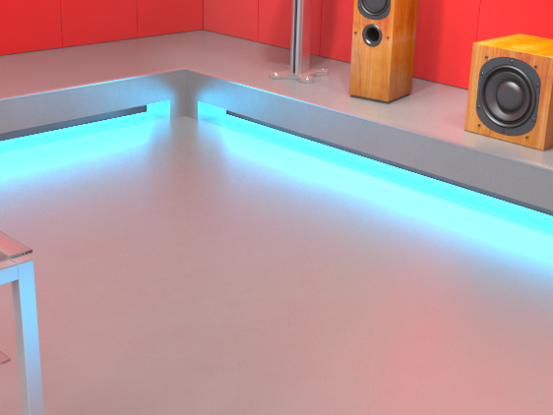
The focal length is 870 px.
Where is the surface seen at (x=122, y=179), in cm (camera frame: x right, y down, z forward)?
(-63, -12, 360)

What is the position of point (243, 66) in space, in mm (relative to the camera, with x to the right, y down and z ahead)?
(-170, -733, 4512)

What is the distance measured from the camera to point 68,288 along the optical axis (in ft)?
8.81

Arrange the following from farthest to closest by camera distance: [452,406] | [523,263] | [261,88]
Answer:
[261,88] → [523,263] → [452,406]

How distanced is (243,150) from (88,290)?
1.48 meters

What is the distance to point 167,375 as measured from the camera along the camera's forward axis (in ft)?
7.38

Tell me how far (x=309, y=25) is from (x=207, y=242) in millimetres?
1650

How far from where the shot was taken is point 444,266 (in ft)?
9.49

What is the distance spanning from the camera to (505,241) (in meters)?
3.09

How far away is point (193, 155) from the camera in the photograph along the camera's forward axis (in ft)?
12.8

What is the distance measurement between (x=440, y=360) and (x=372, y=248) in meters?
0.73

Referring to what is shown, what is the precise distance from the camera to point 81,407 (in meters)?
2.11

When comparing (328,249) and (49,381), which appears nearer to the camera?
(49,381)

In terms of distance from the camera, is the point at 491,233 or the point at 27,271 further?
the point at 491,233

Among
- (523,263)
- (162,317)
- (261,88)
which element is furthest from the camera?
(261,88)

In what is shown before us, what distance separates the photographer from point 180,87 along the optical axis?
4.44 metres

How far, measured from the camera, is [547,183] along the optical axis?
10.2ft

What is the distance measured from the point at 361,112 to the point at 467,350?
1.56 meters

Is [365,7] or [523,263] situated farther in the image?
[365,7]

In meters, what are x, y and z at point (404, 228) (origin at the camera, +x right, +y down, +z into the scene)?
(0.47, 0.08, 3.18)

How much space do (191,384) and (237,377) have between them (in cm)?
12

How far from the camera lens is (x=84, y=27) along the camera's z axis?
4.87m

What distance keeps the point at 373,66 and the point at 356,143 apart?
39 centimetres
